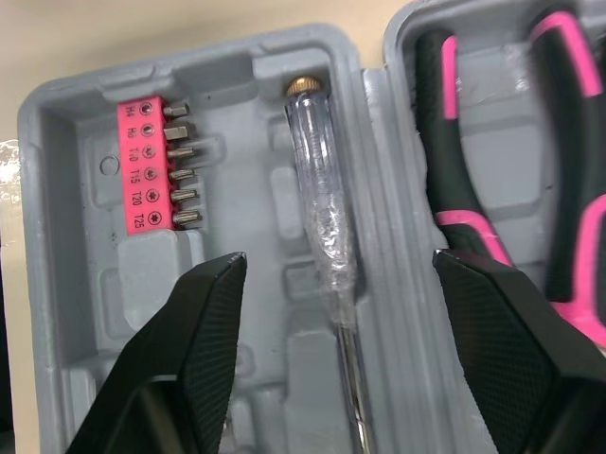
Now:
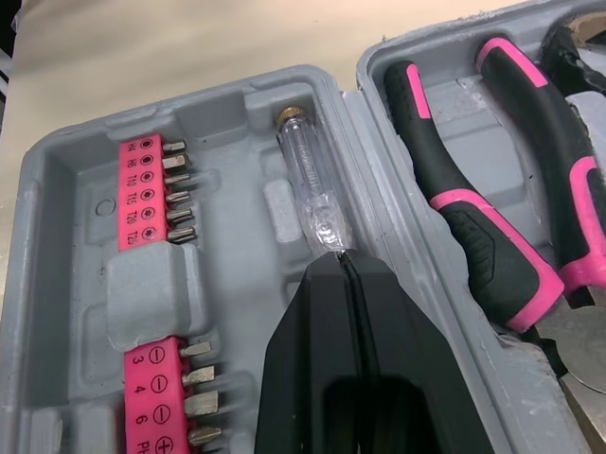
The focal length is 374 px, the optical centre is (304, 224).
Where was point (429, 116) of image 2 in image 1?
[454, 115]
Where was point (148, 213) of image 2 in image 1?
[152, 195]
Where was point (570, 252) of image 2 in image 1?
[557, 291]
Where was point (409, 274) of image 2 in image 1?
[398, 295]
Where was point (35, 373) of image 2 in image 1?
[67, 336]
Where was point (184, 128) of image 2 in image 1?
[185, 86]
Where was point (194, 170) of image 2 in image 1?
[198, 135]
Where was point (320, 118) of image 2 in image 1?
[334, 98]
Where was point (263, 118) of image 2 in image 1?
[273, 88]
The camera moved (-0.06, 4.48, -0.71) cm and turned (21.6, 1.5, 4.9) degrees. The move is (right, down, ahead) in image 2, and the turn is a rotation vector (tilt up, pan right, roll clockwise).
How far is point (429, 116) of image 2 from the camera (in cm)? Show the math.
Same point in image 1: (454, 115)
Lens distortion: small
Without the rotation = (454, 115) rotated by (-21.6, -1.5, -4.9) degrees = (433, 248)
Shift in y = 248 - 116 = 132 px
Pixels from centre = 248 - 224 = 24 px
Depth = (focal length × move down - pixels from centre × move ahead) / shift = (374 × 4.48 - 24 × (-0.71)) / 132 = (1675.52 - (-17.04)) / 132 = 1692.56 / 132 = 12.8 cm
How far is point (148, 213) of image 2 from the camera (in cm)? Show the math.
Same point in image 1: (152, 195)
Lens distortion: small
Without the rotation = (152, 195) rotated by (-21.6, -1.5, -4.9) degrees = (137, 355)
Shift in y = 355 - 213 = 142 px
Pixels from centre = 355 - 224 = 131 px
Depth = (focal length × move down - pixels from centre × move ahead) / shift = (374 × 4.48 - 131 × (-0.71)) / 142 = (1675.52 - (-93.01)) / 142 = 1768.53 / 142 = 12.5 cm
